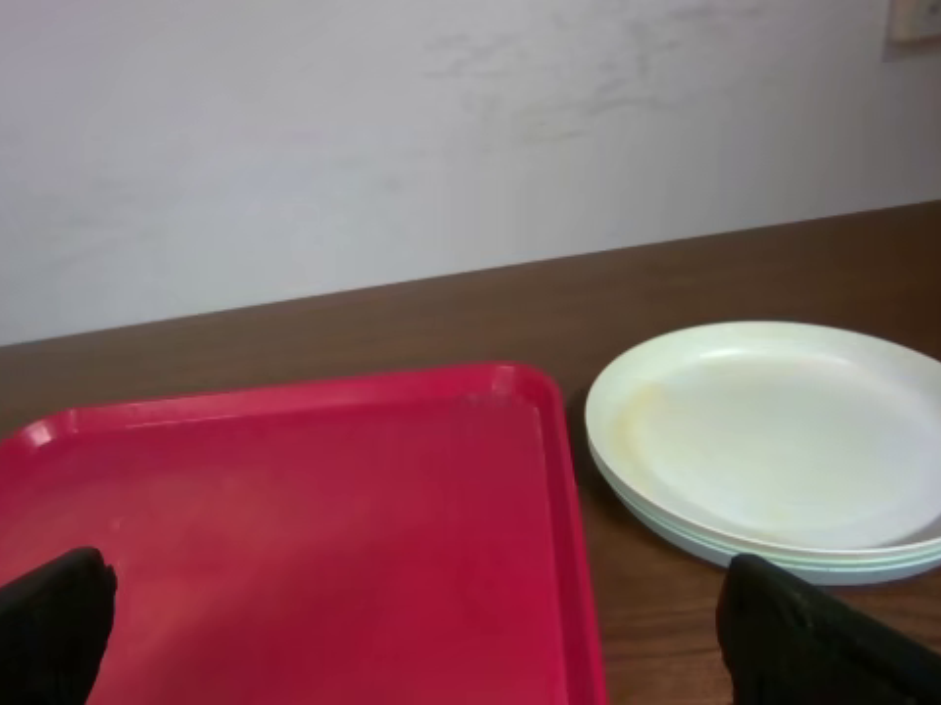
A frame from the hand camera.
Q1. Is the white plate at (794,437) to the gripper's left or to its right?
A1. right

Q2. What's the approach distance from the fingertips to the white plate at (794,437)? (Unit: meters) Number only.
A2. 0.213

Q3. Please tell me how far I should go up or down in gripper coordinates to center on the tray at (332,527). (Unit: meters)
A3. 0.160 down

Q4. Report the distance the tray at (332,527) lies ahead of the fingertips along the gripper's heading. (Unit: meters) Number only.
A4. 0.201

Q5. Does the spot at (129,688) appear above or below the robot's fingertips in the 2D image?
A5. below

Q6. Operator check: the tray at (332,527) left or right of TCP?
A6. left

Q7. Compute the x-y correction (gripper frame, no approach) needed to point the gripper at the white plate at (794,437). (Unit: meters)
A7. 0.200 right, 0.109 down

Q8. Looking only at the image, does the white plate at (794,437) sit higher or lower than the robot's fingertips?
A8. higher

